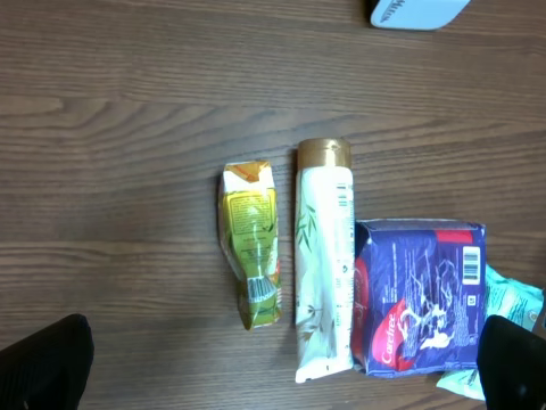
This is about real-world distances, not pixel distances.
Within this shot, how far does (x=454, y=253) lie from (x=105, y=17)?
372 mm

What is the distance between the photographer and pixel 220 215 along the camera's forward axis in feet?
1.009

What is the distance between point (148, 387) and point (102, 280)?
0.102 metres

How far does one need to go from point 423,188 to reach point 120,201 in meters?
0.294

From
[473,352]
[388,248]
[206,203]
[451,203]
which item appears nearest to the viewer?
[473,352]

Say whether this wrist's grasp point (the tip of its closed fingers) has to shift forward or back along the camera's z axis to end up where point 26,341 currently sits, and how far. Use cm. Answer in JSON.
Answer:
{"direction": "back", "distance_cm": 1.7}

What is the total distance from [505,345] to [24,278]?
348 mm

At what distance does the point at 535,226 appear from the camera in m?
0.400

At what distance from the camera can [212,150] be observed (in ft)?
1.120

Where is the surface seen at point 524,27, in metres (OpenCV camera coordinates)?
(0.284, -0.200, 0.408)

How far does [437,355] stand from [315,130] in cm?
22.9

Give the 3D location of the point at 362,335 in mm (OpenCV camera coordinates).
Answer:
(74, 108, 305)

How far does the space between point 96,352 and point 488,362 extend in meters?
0.322

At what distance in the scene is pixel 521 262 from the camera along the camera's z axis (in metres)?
0.395

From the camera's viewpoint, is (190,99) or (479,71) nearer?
(190,99)

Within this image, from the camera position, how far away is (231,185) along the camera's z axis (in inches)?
11.34

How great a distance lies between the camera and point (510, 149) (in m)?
0.398

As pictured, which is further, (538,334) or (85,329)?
(538,334)

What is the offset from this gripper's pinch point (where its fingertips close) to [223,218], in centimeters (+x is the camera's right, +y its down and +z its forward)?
(-4.0, -2.4, 19.8)

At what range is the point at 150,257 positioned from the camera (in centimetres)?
32.8

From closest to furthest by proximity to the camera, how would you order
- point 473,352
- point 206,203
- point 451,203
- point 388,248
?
point 473,352 < point 388,248 < point 206,203 < point 451,203

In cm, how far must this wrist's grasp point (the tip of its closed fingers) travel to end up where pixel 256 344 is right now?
26.4

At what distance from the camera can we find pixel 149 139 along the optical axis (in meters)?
0.332

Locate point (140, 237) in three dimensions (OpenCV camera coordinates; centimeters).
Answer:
(-11.7, 2.9, 32.7)

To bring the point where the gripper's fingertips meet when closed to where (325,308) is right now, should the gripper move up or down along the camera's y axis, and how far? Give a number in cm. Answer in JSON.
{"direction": "down", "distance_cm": 5.1}

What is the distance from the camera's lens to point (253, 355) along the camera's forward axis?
0.340 meters

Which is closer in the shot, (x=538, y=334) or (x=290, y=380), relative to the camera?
(x=290, y=380)
